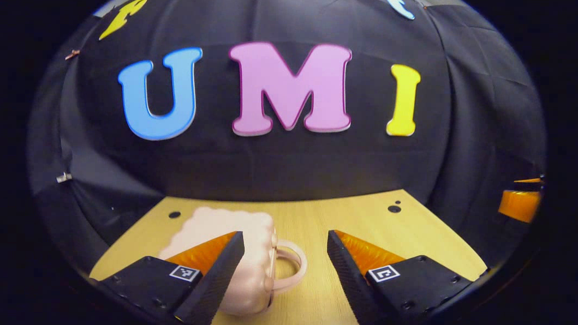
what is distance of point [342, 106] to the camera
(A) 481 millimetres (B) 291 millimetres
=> (A)
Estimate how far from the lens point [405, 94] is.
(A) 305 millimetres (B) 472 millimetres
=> (B)
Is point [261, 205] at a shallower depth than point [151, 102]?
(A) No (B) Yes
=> (A)
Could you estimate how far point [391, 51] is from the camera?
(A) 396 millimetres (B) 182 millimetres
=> (A)
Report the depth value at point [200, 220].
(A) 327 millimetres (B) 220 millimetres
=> (A)
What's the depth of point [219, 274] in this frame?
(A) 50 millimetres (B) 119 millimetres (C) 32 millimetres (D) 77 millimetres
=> (D)
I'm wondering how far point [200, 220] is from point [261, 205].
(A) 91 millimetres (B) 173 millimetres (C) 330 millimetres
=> (C)
